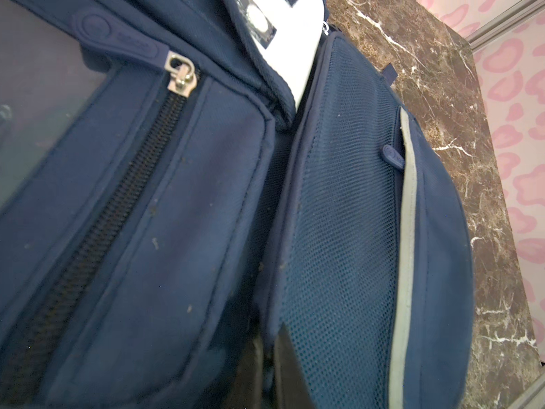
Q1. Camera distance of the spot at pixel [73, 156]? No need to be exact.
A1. Depth: 75 mm.

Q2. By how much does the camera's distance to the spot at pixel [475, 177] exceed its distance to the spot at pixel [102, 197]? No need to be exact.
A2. 395 mm behind.

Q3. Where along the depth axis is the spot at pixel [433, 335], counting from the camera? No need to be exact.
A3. Roughly 140 mm from the viewpoint.

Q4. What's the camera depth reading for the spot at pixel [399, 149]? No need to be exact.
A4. The depth is 189 mm.

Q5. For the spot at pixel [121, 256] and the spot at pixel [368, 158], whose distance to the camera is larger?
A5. The spot at pixel [368, 158] is deeper.

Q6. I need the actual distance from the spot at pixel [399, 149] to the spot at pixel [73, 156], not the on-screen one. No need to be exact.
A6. Best guess: 206 mm.

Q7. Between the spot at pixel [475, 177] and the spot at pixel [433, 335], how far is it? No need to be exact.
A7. It's about 470 mm.

